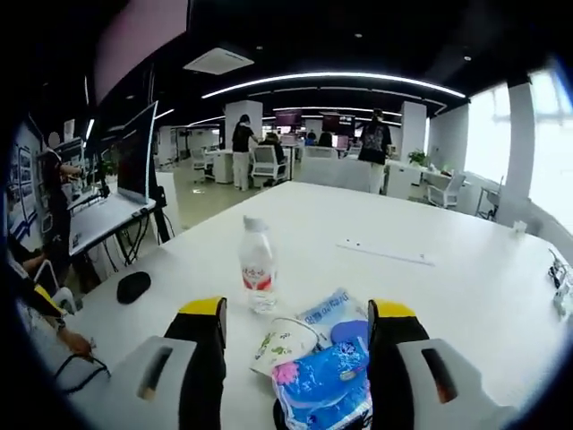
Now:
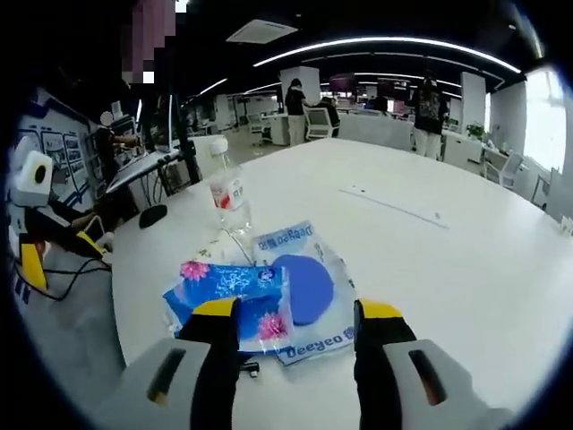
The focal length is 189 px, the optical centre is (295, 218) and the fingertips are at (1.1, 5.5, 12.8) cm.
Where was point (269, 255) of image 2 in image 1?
[322, 328]
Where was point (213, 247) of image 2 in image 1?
[287, 342]
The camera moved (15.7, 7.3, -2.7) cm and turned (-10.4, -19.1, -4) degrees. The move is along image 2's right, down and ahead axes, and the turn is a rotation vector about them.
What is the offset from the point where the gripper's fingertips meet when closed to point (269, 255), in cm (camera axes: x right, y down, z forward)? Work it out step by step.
Match in image 1: (322, 328)
Lens distortion: noticeable, but triangulation still works here
Without the rotation = (322, 328) rotated by (10.4, 19.1, 4) degrees = (379, 298)
Parallax in x = 379 - 269 = 110 px
Pixels from centre = 379 - 295 = 84 px
Depth = (focal length × move right - pixels from centre × move ahead) / parallax = (189 × 15.7 - 84 × (-2.7)) / 110 = (2967.3 - (-226.8)) / 110 = 3194.1 / 110 = 29.0 cm
Right of the camera ≈ -3.9 cm
Down from the camera ≈ 5.9 cm
From the fingertips = (right, down, depth) - fingertips = (-3.9, 5.9, 29.0) - (1.1, 5.5, 12.8) = (-5.0, 0.4, 16.2) cm
Is that point where the fingertips would close? no
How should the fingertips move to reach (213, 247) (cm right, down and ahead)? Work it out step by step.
Match in image 1: (287, 342)
Lens distortion: noticeable, but triangulation still works here
Without the rotation = (287, 342) rotated by (10.4, 19.1, 4) degrees = (342, 302)
Parallax in x = 342 - 213 = 129 px
Pixels from centre = 342 - 295 = 47 px
Depth = (focal length × move right - pixels from centre × move ahead) / parallax = (189 × 15.7 - 47 × (-2.7)) / 129 = (2967.3 - (-126.9)) / 129 = 3094.2 / 129 = 24.0 cm
Right of the camera ≈ -11.2 cm
Down from the camera ≈ 4.0 cm
From the fingertips = (right, down, depth) - fingertips = (-11.2, 4.0, 24.0) - (1.1, 5.5, 12.8) = (-12.3, -1.5, 11.2) cm
Is that point where the fingertips would close? no
